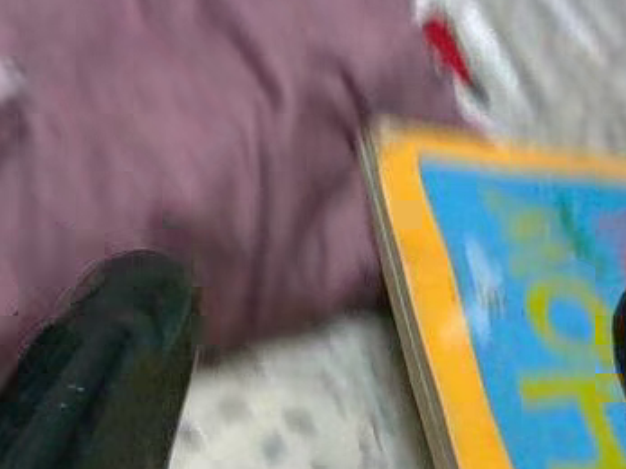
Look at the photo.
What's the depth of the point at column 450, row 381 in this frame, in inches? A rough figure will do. 8 inches
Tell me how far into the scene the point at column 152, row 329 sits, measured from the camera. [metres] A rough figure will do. 0.08 metres
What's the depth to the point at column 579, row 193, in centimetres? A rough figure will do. 27 centimetres
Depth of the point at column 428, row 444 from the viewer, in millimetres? 194 millimetres
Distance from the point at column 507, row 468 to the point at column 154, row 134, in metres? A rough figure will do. 0.13 metres
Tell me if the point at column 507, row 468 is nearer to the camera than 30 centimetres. yep
